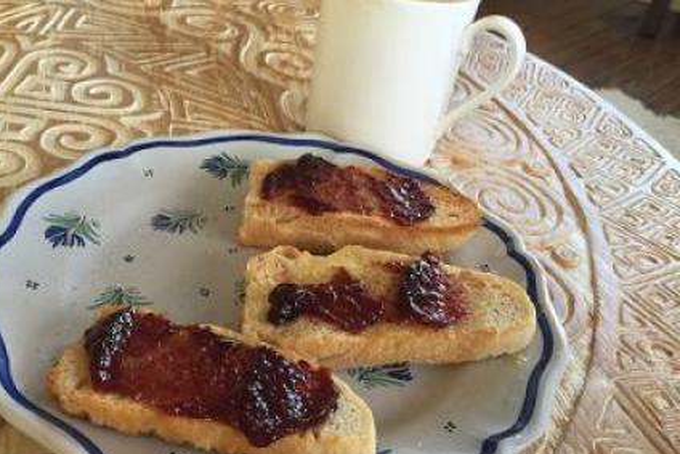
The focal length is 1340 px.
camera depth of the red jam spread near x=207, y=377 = 53 cm
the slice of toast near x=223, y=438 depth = 52 cm
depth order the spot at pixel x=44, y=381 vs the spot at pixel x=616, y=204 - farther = the spot at pixel x=616, y=204
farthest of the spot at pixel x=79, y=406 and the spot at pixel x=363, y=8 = the spot at pixel x=363, y=8
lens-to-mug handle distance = 72 cm
